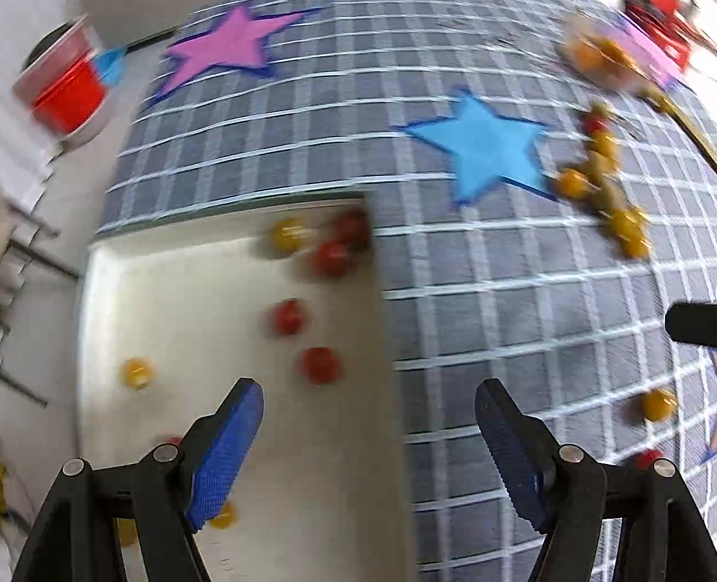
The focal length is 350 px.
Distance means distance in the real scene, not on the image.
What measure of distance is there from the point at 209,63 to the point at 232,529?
433 millimetres

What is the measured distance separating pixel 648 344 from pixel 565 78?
0.277 metres

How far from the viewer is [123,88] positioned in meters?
1.155

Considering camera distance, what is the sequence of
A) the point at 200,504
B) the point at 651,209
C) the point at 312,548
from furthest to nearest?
the point at 651,209, the point at 312,548, the point at 200,504

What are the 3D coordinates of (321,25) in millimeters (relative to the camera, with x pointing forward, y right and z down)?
(313, -45, -306)

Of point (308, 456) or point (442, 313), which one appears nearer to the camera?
point (308, 456)

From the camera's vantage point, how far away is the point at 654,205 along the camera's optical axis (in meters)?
0.217

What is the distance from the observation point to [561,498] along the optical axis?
0.178 feet

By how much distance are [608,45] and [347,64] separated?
30.0 centimetres

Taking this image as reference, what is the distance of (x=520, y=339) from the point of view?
0.641 ft

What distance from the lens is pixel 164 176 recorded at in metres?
0.254

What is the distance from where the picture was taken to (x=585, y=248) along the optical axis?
0.690 feet

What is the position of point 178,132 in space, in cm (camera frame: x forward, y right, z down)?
(27.0, -16.9, -14.8)

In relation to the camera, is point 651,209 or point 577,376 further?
point 651,209

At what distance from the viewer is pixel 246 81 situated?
0.935 feet

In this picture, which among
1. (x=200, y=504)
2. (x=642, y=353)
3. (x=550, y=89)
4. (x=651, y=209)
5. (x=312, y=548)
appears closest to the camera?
(x=200, y=504)

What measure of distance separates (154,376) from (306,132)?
0.698ft

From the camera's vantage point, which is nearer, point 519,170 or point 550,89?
point 519,170

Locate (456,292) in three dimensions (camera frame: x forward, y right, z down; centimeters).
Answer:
(20.7, 6.0, 0.1)

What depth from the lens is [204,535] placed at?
162 mm

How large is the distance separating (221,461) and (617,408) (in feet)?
0.757

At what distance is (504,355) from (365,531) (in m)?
0.132

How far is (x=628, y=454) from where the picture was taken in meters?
0.162
